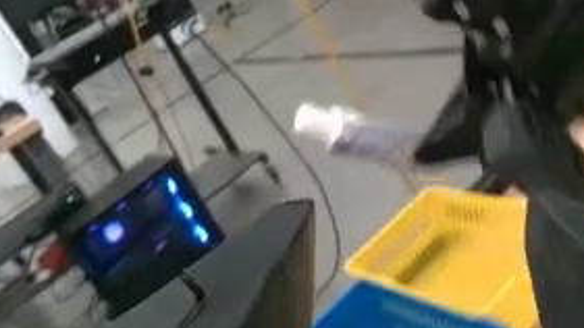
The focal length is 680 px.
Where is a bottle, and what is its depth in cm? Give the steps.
Location: (356, 138)
Opposite edges: (295, 115), (413, 155)
Size in the image = √((413 − 295)² + (155 − 115)²) = 125 px
Actual size ≈ 7.4 cm
Depth = focal length × actual size ÷ size in the image = 680 × 7.4 ÷ 125 = 40.3 cm
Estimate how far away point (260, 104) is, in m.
4.302
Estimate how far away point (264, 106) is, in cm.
421.7
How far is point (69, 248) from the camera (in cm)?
235.3
